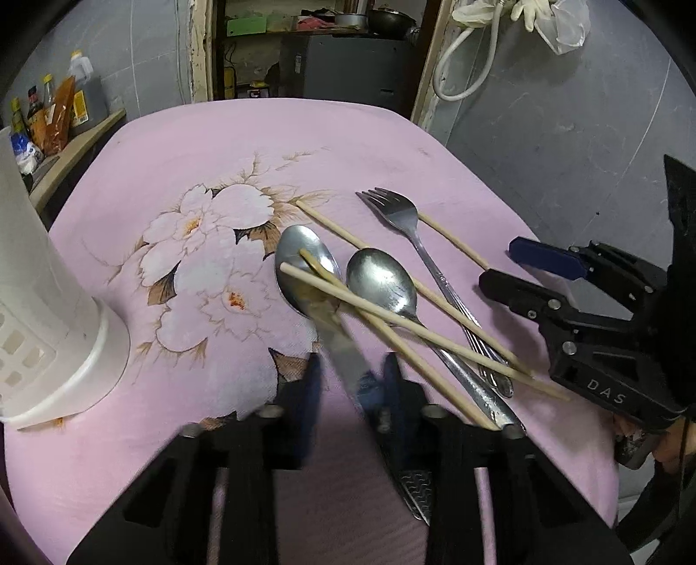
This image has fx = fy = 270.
Question: Is the spot at pixel x=331, y=88 out past 400 millimetres from the camera? Reply YES or NO.
Answer: YES

Question: Work out how far the spot at pixel x=372, y=286 is from the camera's viewpoint. No need to be exact.
Answer: 137 millimetres

Question: The spot at pixel x=372, y=286 to the spot at pixel x=331, y=88, how far? No need to be exact.
Answer: 1133 millimetres

Question: What distance separates the spot at pixel x=212, y=426 from the camera? No need to be exact.
Answer: 94 millimetres

Question: For this image, determine the depth of the spot at pixel x=188, y=421. No need to be exact.
Answer: 93 millimetres

Question: How far off is the spot at pixel x=212, y=426 from the spot at pixel x=494, y=399? No need to be exact.
Answer: 139 millimetres

